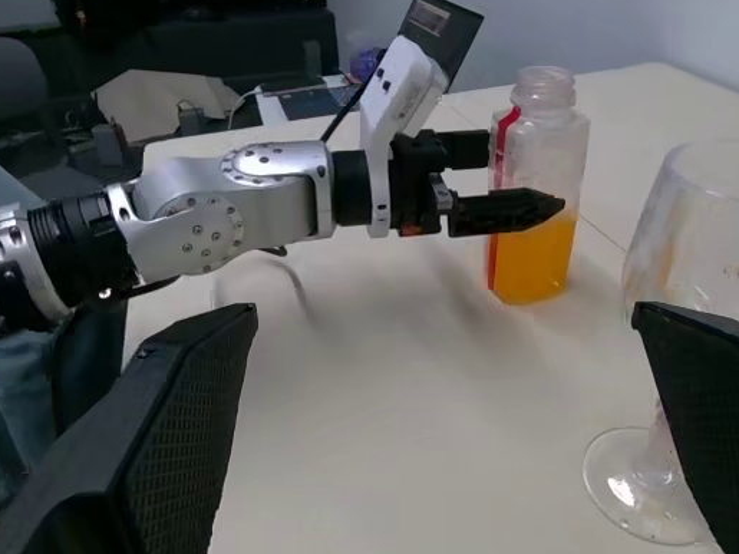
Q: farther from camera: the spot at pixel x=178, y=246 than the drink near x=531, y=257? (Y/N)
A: N
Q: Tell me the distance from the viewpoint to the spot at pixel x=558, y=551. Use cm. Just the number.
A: 25.4
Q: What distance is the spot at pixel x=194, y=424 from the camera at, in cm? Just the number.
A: 7.4
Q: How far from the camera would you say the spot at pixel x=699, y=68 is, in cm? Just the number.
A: 73.4
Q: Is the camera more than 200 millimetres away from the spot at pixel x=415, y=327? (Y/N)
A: Y
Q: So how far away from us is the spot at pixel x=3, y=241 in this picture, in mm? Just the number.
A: 289
